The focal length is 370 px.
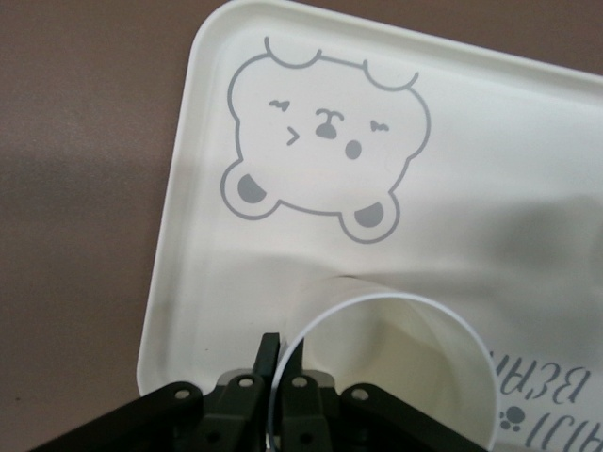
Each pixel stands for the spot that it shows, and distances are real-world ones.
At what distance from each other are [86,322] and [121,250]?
4.5cm

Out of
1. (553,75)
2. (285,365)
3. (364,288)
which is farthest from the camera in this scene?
(553,75)

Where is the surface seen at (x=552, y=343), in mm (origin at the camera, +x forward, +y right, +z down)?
(202, 139, 63)

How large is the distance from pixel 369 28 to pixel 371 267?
11.9cm

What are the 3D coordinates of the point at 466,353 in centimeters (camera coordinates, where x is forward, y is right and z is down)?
(15.1, 6.8, 5.1)

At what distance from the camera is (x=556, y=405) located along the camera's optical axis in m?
0.207

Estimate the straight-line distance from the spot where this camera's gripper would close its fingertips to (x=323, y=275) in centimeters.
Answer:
5.2

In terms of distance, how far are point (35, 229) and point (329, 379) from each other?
0.170m

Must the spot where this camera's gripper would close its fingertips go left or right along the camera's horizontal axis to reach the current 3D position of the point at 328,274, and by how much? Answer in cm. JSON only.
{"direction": "right", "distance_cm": 2.3}

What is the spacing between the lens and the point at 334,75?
0.595 feet

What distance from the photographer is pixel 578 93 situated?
185 mm

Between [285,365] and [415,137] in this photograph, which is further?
[415,137]

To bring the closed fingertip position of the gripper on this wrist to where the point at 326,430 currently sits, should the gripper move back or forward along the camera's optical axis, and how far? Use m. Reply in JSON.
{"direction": "back", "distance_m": 0.075}

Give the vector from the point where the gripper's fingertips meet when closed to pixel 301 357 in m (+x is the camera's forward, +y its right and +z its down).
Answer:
(-0.023, 0.009, -0.013)

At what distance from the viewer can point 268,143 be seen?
0.184 m

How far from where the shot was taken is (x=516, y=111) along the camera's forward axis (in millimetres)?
186

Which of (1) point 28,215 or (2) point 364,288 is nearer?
(2) point 364,288

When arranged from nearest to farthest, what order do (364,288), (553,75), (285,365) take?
(285,365), (364,288), (553,75)

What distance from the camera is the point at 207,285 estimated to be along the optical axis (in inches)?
7.54

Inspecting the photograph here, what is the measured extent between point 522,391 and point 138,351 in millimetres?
216

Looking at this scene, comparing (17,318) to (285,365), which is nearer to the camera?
(285,365)

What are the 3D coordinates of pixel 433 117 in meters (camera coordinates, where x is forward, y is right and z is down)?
(0.185, 0.066, -0.058)

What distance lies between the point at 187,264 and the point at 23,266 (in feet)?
0.289

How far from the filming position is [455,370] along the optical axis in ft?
0.515

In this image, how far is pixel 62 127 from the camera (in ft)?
0.602

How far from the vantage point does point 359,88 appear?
18.2cm

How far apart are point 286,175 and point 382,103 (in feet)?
0.199
